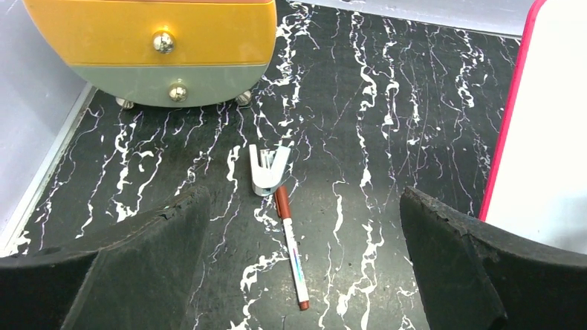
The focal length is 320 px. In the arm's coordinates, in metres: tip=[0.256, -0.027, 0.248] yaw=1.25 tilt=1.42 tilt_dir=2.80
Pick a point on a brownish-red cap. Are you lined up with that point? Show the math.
Brownish-red cap: at (281, 194)
Spot straight below the gripper: (274, 281)
Offset right in the image ≈ 0.002 m
Offset up in the image ≈ 0.101 m
Image right, in the arm's axes = (cos(yaw), sin(yaw)) = (cos(1.25), sin(1.25)) = (0.315, 0.949)
Image up, in the arm's axes = (-sin(yaw), cos(yaw)) = (-0.949, 0.315)
Move = offset right × image right + offset up × image up = 0.002 × (0.315, 0.949) + 0.101 × (-0.949, 0.315) = (-0.095, 0.034) m
Target = tip + move = (0.256, -0.027) + (-0.095, 0.034) = (0.161, 0.007) m
Distance to move = √((-0.095)² + 0.034²) = 0.101 m
Lined up (within 0.02 m)? 0.101 ≥ 0.02, so no
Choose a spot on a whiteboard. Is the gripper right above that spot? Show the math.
Whiteboard: at (556, 200)
Spot straight below the gripper: (274, 281)
Offset right in the image ≈ 0.279 m
Offset up in the image ≈ 0.066 m
Image right, in the arm's axes = (cos(yaw), sin(yaw)) = (cos(1.25), sin(1.25)) = (0.315, 0.949)
Image up, in the arm's axes = (-sin(yaw), cos(yaw)) = (-0.949, 0.315)
Move = offset right × image right + offset up × image up = 0.279 × (0.315, 0.949) + 0.066 × (-0.949, 0.315) = (0.025, 0.286) m
Target = tip + move = (0.256, -0.027) + (0.025, 0.286) = (0.281, 0.259) m
Distance to move = √(0.025² + 0.286²) = 0.287 m
Lined up (within 0.02 m)? 0.287 ≥ 0.02, so no
